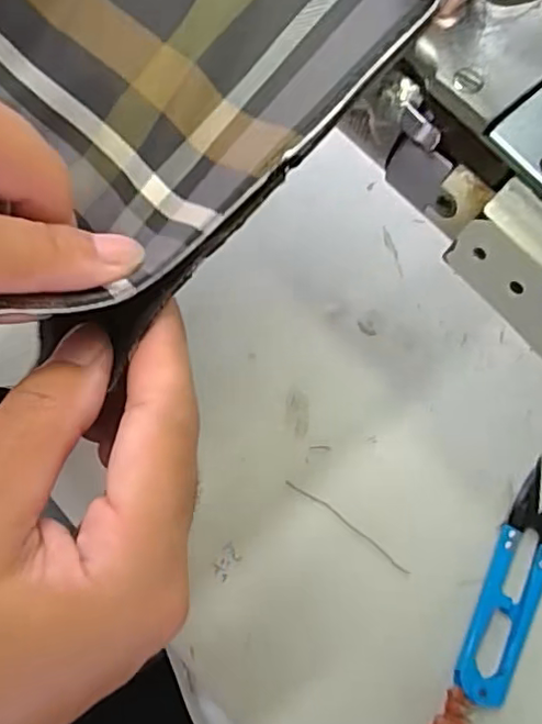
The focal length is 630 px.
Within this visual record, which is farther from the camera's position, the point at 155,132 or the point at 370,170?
the point at 370,170

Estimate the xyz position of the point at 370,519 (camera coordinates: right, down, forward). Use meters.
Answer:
(0.037, 0.066, 0.268)

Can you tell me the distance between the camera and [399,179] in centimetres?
19.5

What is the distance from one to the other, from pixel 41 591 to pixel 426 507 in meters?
0.181

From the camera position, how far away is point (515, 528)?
272mm

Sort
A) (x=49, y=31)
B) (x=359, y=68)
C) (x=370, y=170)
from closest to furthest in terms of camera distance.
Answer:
(x=359, y=68) → (x=49, y=31) → (x=370, y=170)

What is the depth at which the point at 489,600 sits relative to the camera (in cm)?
25.9

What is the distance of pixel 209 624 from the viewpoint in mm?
240

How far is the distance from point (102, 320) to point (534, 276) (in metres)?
0.110

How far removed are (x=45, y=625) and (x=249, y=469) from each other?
5.56 inches

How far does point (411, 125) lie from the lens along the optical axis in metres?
0.181

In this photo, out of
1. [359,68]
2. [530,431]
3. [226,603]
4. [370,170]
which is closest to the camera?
[359,68]

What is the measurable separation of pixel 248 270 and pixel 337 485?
105 mm

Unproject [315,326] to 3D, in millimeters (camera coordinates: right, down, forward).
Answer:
(15, -13, 296)

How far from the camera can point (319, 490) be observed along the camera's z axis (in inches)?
10.55

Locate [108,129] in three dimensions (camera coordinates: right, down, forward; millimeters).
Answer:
(-47, -63, 179)

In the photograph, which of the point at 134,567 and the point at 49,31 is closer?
the point at 134,567

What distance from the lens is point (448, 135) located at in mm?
178

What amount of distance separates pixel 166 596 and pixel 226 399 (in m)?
0.143

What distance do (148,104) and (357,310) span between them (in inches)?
5.93

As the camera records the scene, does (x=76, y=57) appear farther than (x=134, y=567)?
Yes

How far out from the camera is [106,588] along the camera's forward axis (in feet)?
0.443

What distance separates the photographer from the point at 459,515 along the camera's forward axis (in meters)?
0.275
